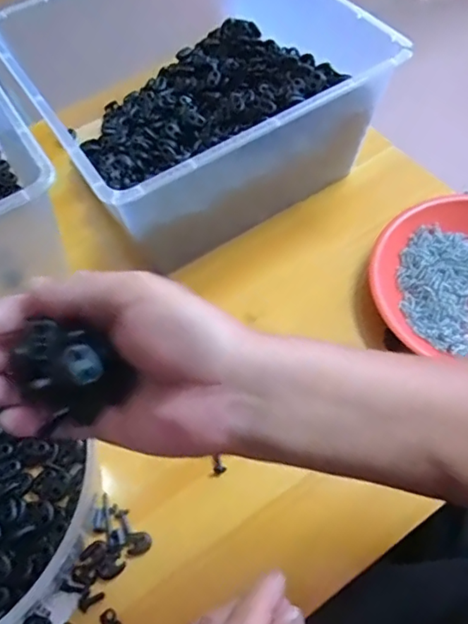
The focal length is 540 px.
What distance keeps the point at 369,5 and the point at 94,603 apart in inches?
73.31

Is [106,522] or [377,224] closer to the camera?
[106,522]

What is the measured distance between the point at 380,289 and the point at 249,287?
0.159 metres

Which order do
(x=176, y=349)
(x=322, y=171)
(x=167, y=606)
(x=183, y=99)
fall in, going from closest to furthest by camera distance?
(x=176, y=349), (x=167, y=606), (x=322, y=171), (x=183, y=99)

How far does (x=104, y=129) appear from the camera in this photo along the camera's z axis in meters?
0.620

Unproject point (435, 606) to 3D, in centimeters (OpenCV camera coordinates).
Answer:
(15.6, 22.9, 42.4)

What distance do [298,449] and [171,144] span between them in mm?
431

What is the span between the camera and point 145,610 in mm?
380

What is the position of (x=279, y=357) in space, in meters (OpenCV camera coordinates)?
(0.020, 0.021, 0.243)

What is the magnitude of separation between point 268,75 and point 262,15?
81 millimetres

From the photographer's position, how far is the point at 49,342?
0.837 ft

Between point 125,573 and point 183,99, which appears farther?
point 183,99

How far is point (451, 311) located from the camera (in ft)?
1.550

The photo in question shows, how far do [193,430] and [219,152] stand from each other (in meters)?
0.242

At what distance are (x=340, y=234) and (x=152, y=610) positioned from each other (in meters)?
0.395

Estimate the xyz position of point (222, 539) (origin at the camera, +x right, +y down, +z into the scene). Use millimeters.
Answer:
(-9, 171, 404)

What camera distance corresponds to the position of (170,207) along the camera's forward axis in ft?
1.483

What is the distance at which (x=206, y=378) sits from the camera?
234mm

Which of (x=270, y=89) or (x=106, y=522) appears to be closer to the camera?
(x=106, y=522)

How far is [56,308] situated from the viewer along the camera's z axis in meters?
0.254

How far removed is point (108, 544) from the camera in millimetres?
396

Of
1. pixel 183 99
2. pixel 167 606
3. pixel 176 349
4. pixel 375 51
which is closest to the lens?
pixel 176 349

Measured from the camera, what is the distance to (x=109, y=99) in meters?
0.647
